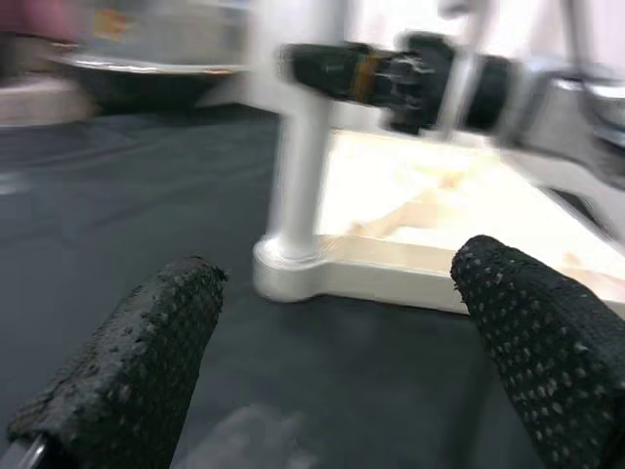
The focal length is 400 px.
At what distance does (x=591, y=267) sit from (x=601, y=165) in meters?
0.173

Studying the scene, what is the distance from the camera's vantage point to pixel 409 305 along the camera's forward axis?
319mm

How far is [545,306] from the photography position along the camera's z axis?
71mm

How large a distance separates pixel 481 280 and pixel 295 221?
21.1cm

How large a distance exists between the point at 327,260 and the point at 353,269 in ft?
0.070

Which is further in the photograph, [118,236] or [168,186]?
[168,186]

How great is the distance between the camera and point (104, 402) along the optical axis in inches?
2.22

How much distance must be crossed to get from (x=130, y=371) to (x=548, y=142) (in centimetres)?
24.2

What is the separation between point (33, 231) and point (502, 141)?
1.231 feet

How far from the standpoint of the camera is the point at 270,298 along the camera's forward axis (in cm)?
30.5

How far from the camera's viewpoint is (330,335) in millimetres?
272

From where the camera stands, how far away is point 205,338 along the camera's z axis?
0.086m

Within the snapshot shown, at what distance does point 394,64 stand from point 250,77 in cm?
73.6

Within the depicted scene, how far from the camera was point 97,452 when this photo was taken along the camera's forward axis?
5.4cm

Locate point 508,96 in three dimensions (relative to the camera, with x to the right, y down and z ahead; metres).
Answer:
(0.109, -0.077, 0.222)

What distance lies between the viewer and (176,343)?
0.072 metres

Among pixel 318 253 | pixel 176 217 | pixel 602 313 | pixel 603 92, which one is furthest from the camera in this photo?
pixel 176 217

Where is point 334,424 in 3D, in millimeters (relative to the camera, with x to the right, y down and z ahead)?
(10, 103, 212)

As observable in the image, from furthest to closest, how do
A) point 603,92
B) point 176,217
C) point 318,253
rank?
point 176,217 > point 318,253 > point 603,92

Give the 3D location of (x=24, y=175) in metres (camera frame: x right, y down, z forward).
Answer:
(-0.329, -0.065, 0.445)

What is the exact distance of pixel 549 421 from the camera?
0.213 ft

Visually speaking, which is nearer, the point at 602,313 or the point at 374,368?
the point at 602,313

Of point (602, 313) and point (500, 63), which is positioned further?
point (500, 63)
